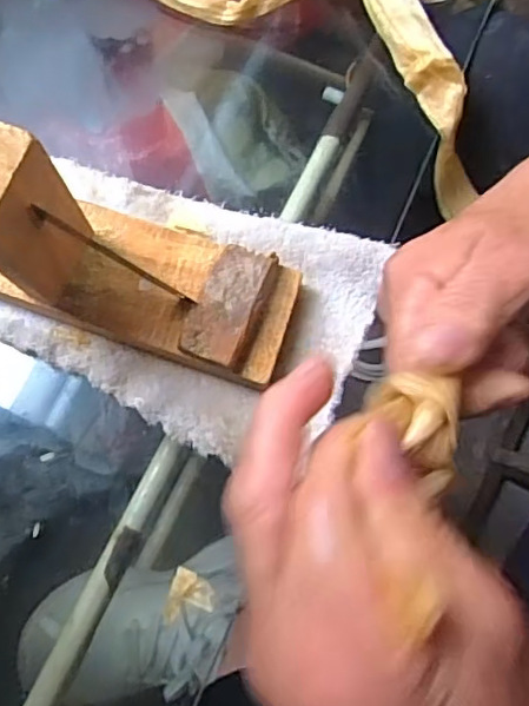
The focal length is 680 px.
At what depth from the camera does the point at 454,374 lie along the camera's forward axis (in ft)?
0.768

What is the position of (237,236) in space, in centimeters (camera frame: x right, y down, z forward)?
(-1.4, -6.1, 34.4)

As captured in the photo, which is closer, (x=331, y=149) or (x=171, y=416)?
(x=171, y=416)

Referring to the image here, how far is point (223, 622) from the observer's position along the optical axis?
1.831 feet

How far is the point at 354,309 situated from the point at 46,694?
0.260 metres

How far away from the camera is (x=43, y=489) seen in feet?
2.296

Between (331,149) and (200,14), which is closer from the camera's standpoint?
(200,14)

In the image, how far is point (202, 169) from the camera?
51.9 cm

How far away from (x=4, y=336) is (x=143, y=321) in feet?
0.242

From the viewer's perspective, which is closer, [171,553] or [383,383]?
[383,383]

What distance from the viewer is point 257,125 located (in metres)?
0.556

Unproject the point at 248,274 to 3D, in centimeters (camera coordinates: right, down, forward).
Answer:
(-0.8, -3.8, 31.6)

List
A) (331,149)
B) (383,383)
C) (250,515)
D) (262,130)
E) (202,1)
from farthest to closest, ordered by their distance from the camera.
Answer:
1. (262,130)
2. (331,149)
3. (202,1)
4. (383,383)
5. (250,515)

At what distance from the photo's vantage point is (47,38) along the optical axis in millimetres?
393

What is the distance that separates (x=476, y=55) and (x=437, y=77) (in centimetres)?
3.8

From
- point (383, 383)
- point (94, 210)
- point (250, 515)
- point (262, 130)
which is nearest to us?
point (250, 515)

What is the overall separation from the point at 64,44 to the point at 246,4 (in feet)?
0.405

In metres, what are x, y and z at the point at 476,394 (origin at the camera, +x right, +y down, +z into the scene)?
(0.073, 0.013, 0.252)

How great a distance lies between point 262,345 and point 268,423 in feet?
0.395

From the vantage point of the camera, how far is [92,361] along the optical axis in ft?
1.081

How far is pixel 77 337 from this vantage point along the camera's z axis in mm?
332

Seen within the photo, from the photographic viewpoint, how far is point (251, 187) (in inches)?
20.93

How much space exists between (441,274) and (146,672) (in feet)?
1.439
